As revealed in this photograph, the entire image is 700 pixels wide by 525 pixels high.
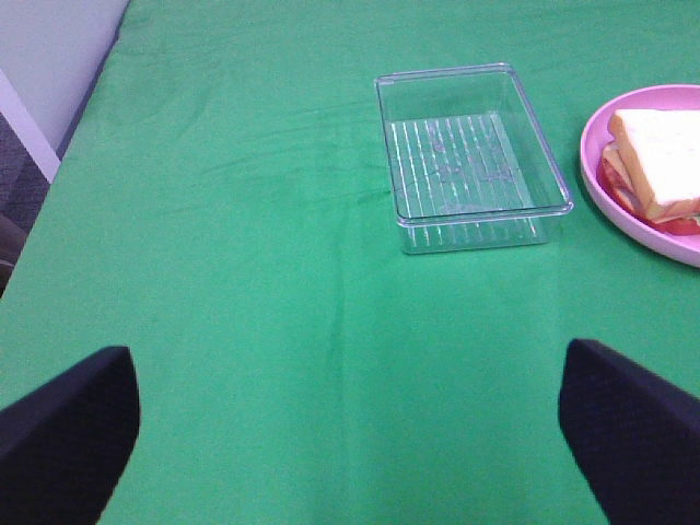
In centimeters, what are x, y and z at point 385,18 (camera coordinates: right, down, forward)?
(4.7, -27.6, 67.8)

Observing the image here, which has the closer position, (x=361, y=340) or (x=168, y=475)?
(x=168, y=475)

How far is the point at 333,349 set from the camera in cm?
39.4

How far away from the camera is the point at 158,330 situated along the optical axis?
41.4 cm

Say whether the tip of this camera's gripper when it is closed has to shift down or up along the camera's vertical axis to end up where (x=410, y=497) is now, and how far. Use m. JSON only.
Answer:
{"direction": "down", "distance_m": 0.125}

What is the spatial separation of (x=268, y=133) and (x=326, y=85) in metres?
0.095

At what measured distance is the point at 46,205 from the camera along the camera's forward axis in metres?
0.505

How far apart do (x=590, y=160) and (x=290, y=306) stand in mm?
288

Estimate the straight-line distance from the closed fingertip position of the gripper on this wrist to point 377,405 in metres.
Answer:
0.260

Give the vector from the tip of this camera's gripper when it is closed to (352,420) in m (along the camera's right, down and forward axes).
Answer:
(0.003, 0.090, 0.240)

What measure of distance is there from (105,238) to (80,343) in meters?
0.103

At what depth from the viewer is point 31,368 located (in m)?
0.400

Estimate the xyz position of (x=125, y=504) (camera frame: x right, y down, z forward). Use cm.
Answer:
(-13.8, 16.5, 33.7)

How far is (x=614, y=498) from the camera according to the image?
0.335ft

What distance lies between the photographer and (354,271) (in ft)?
1.433

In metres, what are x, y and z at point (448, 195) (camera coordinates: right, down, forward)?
(0.091, -0.039, 0.482)

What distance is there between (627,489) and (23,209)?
1.242 metres

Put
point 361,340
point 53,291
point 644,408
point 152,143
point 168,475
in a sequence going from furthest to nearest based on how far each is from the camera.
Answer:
point 152,143 → point 53,291 → point 361,340 → point 168,475 → point 644,408

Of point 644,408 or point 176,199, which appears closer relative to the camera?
point 644,408

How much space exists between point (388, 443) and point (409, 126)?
1.038 ft

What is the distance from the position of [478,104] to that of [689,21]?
303 mm

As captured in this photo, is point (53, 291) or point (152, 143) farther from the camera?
point (152, 143)

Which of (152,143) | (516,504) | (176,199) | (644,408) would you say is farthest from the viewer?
(152,143)

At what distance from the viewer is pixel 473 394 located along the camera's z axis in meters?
0.367

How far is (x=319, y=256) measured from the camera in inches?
17.66

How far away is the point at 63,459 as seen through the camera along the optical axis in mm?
92

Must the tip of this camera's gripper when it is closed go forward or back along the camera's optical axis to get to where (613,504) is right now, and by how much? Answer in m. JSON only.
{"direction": "back", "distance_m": 0.018}
